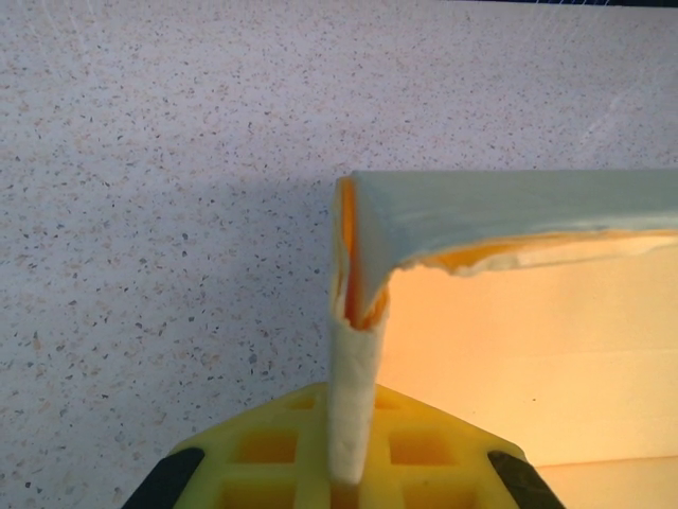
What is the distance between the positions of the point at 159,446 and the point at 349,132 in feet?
0.78

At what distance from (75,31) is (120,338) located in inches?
10.31

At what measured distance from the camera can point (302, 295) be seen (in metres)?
0.23

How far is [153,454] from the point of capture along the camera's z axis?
18.2 centimetres

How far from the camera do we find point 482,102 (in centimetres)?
36.1

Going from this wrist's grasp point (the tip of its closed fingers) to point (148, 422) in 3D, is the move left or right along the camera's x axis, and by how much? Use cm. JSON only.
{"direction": "left", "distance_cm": 8.9}

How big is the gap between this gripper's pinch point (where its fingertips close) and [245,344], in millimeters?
132

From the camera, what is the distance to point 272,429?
7.0cm

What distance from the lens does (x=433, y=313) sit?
3.75 inches

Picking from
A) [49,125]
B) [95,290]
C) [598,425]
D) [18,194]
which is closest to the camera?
[598,425]

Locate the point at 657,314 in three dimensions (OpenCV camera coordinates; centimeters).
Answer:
(8.0, 1.5, 10.2)

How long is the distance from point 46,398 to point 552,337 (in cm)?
21.0

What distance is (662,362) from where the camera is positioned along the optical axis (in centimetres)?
11.1

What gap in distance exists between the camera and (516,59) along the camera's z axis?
1.340ft

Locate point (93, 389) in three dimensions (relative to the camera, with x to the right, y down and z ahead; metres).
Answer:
(-0.115, 0.064, 0.191)

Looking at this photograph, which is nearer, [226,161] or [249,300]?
[249,300]

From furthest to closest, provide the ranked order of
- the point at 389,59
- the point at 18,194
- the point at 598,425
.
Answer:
the point at 389,59 → the point at 18,194 → the point at 598,425

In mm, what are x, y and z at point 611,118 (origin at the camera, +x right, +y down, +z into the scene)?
(257, -128, 385)

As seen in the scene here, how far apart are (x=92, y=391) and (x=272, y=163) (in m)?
0.17

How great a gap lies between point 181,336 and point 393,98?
0.25 m

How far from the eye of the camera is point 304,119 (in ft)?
1.02

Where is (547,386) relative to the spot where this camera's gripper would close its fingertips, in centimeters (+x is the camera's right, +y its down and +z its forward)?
(5.5, 0.2, 1.8)

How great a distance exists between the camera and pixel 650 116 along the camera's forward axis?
15.64 inches

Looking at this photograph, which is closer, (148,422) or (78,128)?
(148,422)

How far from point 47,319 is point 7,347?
0.02 metres

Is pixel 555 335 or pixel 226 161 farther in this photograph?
pixel 226 161

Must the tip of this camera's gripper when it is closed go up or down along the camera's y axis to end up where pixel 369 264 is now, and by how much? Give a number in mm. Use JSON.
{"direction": "up", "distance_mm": 33}
